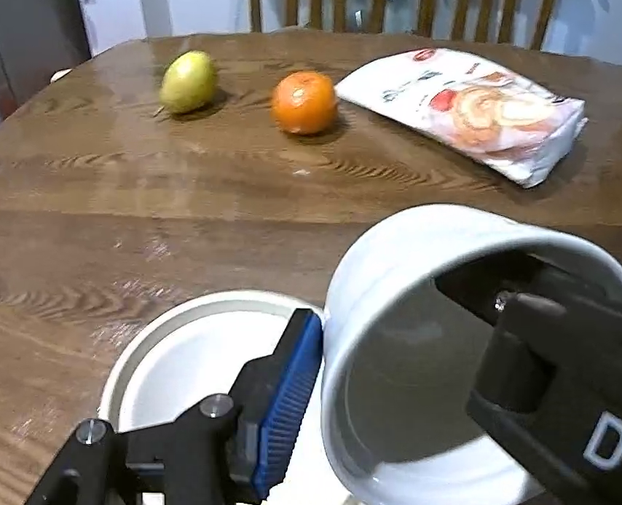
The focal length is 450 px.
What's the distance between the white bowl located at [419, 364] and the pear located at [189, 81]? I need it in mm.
358 millimeters
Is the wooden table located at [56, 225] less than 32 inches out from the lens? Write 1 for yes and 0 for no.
1
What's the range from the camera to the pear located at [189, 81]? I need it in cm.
39.6 centimeters
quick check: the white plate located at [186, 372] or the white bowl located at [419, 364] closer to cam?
The white bowl
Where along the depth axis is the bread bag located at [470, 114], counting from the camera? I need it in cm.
33.8 centimeters
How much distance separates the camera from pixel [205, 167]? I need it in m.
0.379 meters
